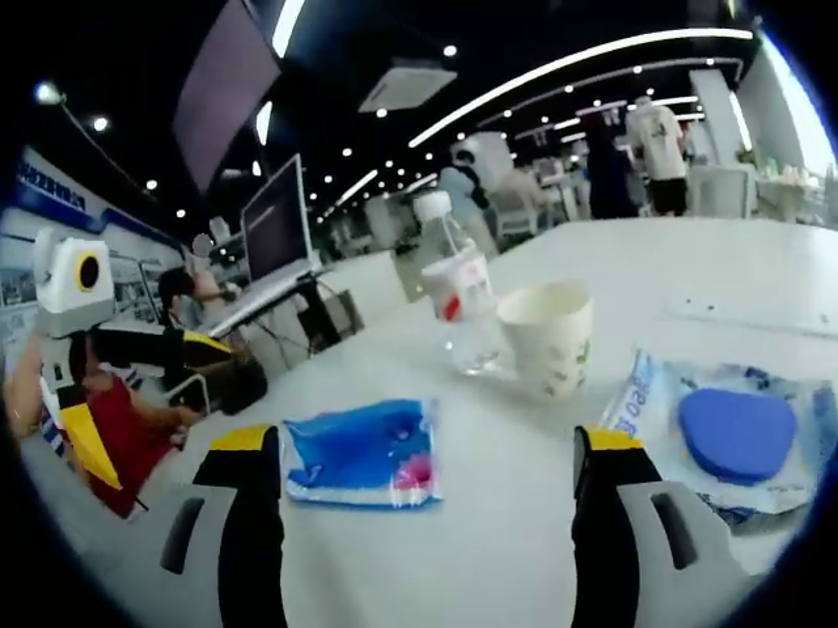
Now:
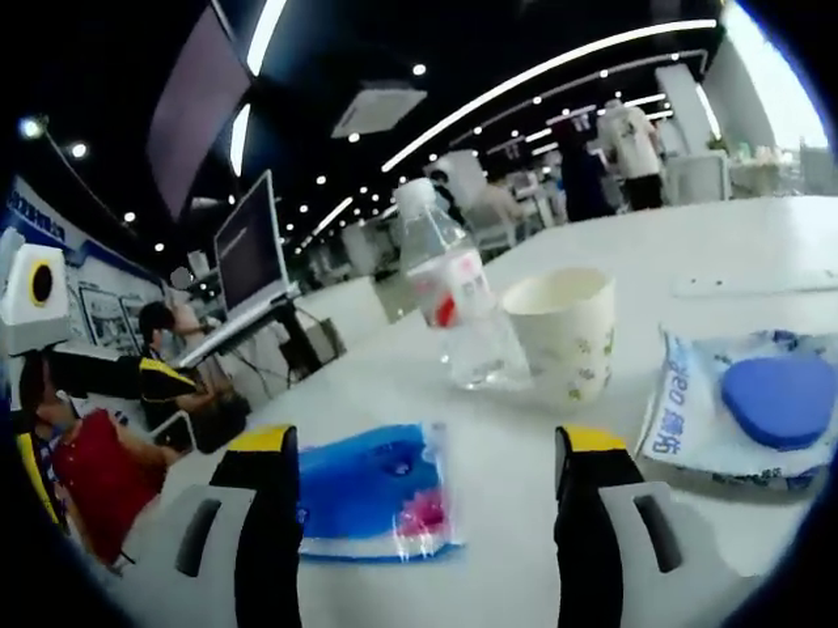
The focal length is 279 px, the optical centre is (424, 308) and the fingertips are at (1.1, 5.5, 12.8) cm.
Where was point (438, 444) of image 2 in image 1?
[433, 418]
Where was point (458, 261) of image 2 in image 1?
[466, 266]
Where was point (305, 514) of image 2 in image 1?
[320, 469]
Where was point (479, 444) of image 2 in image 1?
[471, 421]
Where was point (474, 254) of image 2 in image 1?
[481, 260]
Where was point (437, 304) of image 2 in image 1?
[445, 301]
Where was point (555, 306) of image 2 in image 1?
[538, 319]
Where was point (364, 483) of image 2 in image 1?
[370, 444]
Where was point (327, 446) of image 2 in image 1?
[340, 413]
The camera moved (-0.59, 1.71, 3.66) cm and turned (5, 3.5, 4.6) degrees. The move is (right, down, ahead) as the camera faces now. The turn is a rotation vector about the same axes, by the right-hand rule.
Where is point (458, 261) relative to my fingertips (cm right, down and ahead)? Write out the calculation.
Match in image 1: (466, 266)
Lens distortion: small
Without the rotation = (466, 266) rotated by (-5, -3.5, -4.6) degrees = (446, 288)
Parallax in y = 288 − 261 = 27 px
Pixels from centre = 288 − 308 = -20 px
Depth = (focal length × move down − pixels from centre × move ahead) ÷ parallax = (279 × 1.71 − (-20) × 3.66) ÷ 27 = (477.09 − (-73.2)) ÷ 27 = 550.29 ÷ 27 = 20.4 cm
Right of the camera = (x − centre x) × depth ÷ focal length = (458 − 424) × 20.4 ÷ 279 = 2.5 cm
Down from the camera = (y − centre y) × depth ÷ focal length = (261 − 308) × 20.4 ÷ 279 = -3.4 cm
Offset = (right, down, depth) − fingertips = (2.5, -3.4, 20.4) − (1.1, 5.5, 12.8) = (1.4, -8.9, 7.6) cm
Is that point where the fingertips would close? no
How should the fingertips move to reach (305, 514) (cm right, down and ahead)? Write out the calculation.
Match in image 1: (320, 469)
Lens distortion: too large to triangulate
Depth by eye ≈ 13.6 cm
Right of the camera ≈ -8.0 cm
Down from the camera ≈ 13.9 cm
Offset = (right, down, depth) − fingertips = (-8.0, 13.9, 13.6) − (1.1, 5.5, 12.8) = (-9.1, 8.4, 0.8) cm
Is that point where the fingertips would close? no
